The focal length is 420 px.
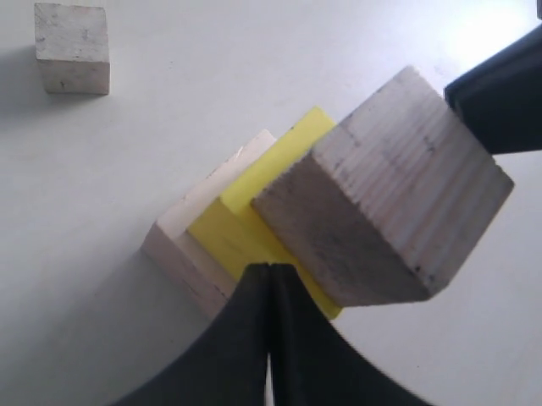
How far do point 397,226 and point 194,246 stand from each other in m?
0.112

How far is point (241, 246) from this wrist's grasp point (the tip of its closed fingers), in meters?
0.042

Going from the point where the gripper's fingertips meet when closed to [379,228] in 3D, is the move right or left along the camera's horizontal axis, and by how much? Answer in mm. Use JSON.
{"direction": "right", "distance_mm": 26}

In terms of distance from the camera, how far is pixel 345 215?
109 millimetres

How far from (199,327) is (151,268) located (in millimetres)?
47

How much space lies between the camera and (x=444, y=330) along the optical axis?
32.2 cm

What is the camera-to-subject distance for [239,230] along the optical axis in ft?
0.495

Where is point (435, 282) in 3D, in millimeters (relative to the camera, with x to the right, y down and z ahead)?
(42, 25, 105)

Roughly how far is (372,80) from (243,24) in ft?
0.406

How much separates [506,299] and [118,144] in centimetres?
33.2

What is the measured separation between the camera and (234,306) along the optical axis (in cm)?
9.0

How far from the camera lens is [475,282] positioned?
347 millimetres

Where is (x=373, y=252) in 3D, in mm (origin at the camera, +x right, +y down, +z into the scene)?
(28, 18, 111)

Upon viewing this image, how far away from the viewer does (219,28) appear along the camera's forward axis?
1.095ft

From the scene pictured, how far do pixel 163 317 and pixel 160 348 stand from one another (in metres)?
0.017

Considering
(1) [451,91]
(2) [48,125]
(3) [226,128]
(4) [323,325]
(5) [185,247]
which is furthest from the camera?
(3) [226,128]

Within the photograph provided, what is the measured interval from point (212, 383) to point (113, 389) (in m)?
0.206

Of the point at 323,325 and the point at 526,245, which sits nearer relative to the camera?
the point at 323,325

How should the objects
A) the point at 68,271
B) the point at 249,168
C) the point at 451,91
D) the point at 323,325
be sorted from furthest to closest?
1. the point at 68,271
2. the point at 249,168
3. the point at 451,91
4. the point at 323,325

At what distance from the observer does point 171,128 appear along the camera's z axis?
294 millimetres

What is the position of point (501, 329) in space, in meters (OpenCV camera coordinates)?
(0.189, 0.118, 0.342)

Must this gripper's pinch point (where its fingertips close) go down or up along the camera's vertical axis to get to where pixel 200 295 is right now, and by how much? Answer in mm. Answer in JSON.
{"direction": "down", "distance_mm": 29}

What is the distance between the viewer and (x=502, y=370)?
0.330m

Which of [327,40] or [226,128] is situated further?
[327,40]

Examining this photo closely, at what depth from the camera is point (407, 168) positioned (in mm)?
113

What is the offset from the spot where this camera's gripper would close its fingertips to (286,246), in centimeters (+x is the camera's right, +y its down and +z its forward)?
(0.4, -1.0, 2.5)

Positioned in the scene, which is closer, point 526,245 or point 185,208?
point 185,208
